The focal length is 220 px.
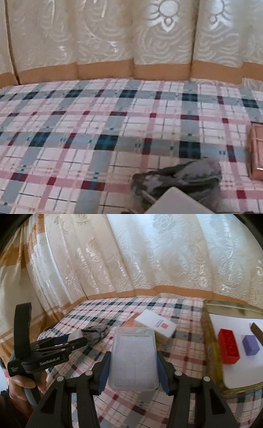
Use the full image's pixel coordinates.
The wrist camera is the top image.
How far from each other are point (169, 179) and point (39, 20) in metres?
0.321

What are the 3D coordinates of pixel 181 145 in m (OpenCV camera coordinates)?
(0.049, 0.037, 0.214)

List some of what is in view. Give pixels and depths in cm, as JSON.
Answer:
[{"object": "plaid-covered table", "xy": [47, 166], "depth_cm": 20.4}, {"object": "grey crumpled cloth", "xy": [180, 177], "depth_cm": 14.1}]

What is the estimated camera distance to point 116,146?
0.218 metres

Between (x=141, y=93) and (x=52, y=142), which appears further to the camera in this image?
(x=141, y=93)

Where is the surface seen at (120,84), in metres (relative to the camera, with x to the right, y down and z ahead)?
(-0.018, -0.034, 0.342)

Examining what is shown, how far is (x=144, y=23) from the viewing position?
0.304m

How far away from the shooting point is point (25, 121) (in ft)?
0.920

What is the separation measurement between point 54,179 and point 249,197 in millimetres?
172

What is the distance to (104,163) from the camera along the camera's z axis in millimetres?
201

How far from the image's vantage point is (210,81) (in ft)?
1.085

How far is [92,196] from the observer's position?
0.169 m

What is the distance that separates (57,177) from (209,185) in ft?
0.443

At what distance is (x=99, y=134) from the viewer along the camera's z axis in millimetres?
238

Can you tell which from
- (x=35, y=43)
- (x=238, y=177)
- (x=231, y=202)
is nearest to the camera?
(x=231, y=202)

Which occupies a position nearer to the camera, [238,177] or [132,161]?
[238,177]

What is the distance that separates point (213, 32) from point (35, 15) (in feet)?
0.895

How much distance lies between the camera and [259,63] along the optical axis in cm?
31.5
